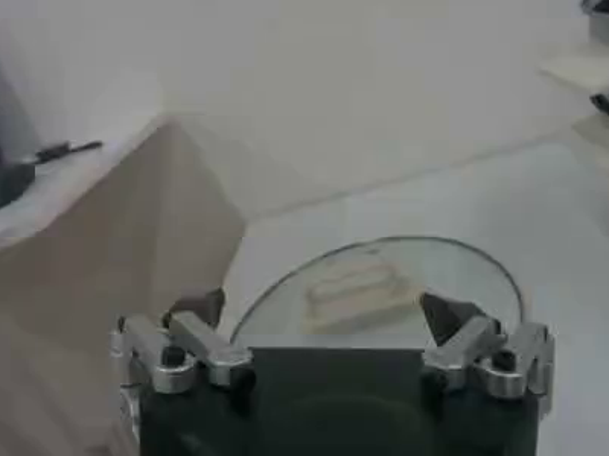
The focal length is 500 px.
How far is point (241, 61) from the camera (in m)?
0.706
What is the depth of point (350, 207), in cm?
71.4
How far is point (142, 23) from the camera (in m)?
0.703
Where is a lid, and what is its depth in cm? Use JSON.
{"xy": [341, 303], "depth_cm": 46.3}
